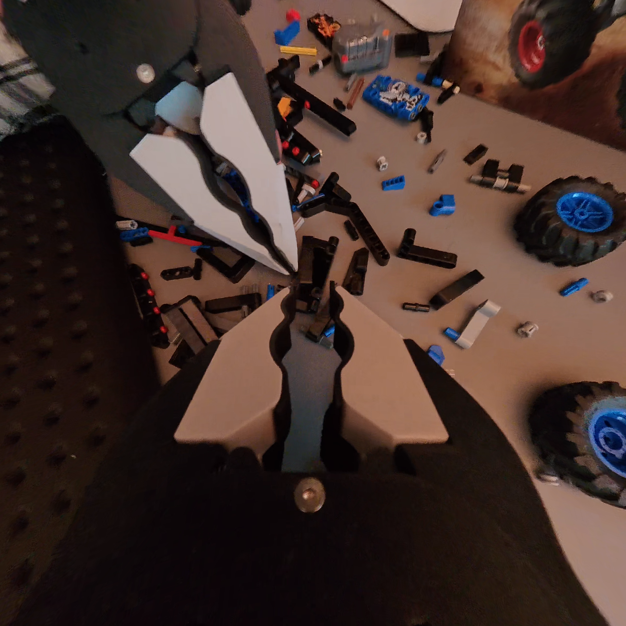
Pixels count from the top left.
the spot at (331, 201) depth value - 200 mm
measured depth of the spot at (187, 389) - 75 mm
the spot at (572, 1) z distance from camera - 163 mm
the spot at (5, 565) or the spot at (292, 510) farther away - the spot at (5, 565)
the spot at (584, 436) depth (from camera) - 121 mm
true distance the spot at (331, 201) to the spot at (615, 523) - 242 mm
